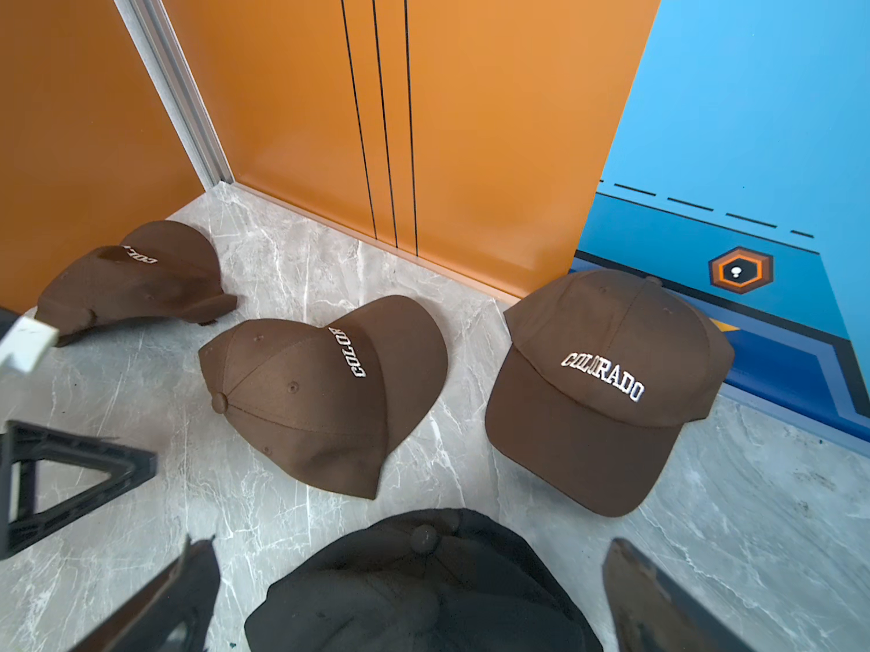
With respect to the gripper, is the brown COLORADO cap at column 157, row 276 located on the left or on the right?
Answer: left
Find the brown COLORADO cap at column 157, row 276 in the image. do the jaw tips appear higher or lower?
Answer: lower
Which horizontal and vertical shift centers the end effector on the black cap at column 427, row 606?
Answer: right: 0.7 cm, down: 7.4 cm
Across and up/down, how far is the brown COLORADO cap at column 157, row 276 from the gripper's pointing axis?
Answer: left: 27.6 cm, down: 4.3 cm
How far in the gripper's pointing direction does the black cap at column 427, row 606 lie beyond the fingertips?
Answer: 3.5 cm
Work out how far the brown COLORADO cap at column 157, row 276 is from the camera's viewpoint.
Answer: 42.1 cm
